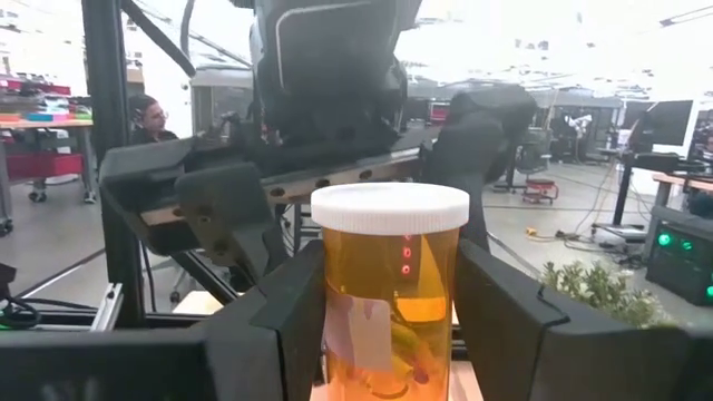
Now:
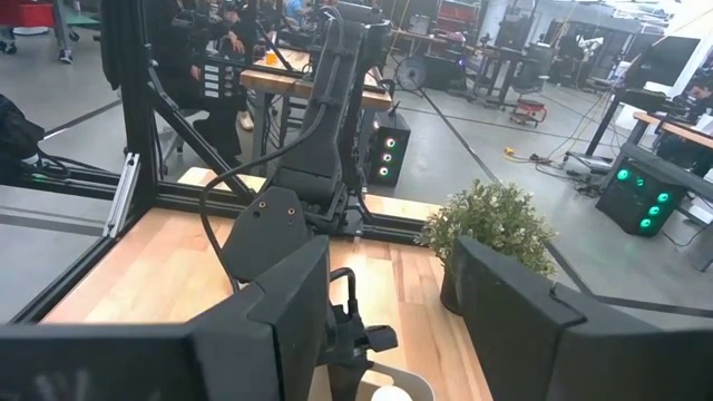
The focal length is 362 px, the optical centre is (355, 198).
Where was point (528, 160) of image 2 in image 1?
[554, 238]
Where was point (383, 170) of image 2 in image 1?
[405, 268]
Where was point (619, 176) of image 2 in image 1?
[661, 242]
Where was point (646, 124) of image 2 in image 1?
[669, 184]
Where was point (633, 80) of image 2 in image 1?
[639, 145]
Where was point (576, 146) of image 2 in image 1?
[601, 217]
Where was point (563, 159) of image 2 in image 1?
[591, 232]
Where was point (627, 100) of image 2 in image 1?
[641, 165]
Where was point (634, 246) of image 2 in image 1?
[710, 319]
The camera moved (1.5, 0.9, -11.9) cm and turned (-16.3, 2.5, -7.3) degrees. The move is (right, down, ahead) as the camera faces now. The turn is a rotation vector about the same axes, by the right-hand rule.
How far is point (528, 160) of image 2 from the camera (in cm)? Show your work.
Match in image 1: (554, 238)
Lens distortion: small
Corrected for the turn = (554, 238) rotated by (16.3, -2.5, 7.3) degrees = (534, 158)
Disparity in x = 534 - 528 = 6 px, too small to triangulate
Depth ≈ 419.8 cm
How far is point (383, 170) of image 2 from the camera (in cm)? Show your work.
Match in image 1: (405, 268)
Lens distortion: small
Corrected for the turn = (405, 268) rotated by (16.3, -2.5, 7.3) degrees = (386, 169)
Disparity in x = 386 - 383 = 3 px, too small to triangulate
Depth ≈ 287.0 cm
